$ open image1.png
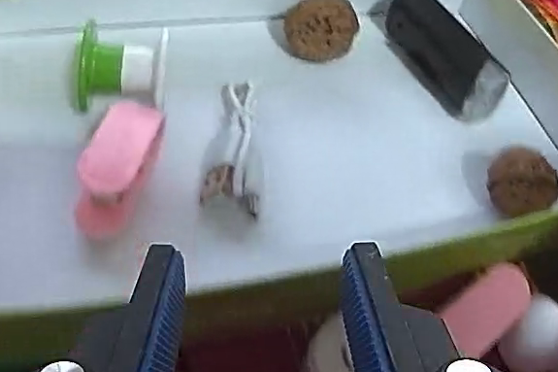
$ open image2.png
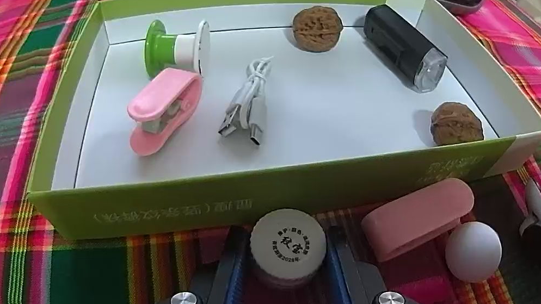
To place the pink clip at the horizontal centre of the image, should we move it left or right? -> left
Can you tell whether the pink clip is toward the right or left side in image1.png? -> left
